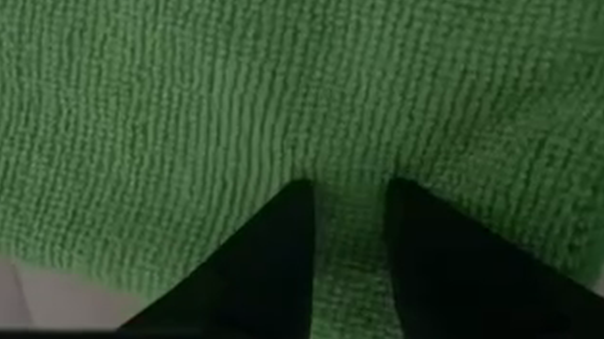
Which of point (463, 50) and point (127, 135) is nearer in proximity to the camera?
point (463, 50)

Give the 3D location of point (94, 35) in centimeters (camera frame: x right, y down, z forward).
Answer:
(-3.9, -2.5, 11.5)

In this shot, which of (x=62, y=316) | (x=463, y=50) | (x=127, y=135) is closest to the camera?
(x=463, y=50)

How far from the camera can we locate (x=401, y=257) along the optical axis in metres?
0.094

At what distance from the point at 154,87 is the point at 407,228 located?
0.055m

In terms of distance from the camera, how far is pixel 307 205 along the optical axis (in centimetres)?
9.5

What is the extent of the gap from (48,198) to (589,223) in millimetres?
104

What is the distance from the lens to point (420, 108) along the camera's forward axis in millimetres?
106

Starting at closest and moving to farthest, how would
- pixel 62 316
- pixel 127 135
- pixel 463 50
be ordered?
pixel 463 50 < pixel 127 135 < pixel 62 316

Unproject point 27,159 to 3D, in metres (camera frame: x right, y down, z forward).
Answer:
(-0.056, -0.002, 0.128)

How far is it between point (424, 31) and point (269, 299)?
56mm

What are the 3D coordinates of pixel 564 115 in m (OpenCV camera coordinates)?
(0.043, -0.009, 0.101)

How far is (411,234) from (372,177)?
24mm

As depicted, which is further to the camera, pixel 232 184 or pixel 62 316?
pixel 62 316

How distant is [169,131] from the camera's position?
0.119 meters

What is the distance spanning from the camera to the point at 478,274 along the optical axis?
72 mm

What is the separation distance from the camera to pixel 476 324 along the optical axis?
6.9 centimetres

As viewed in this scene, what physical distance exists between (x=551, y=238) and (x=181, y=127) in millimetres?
69

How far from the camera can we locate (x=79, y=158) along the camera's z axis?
12.5cm

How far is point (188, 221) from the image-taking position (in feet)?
0.411

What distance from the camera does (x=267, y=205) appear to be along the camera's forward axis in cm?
9.3

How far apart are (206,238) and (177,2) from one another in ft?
0.153

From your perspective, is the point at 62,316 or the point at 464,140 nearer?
the point at 464,140
